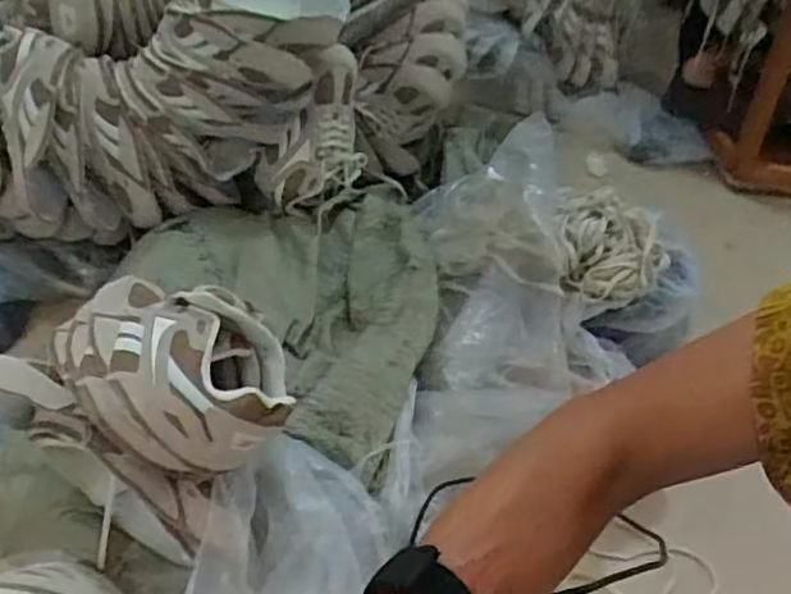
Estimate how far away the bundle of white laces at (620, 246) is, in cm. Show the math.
Endpoints: (613, 191), (613, 302)
True size: about 14.9 cm
Size in the image = 302 - 191 = 111 px
Focal length: about 720 px
Depth = focal length * true size / size in the image = 720 * 14.9 / 111 = 96.6 cm
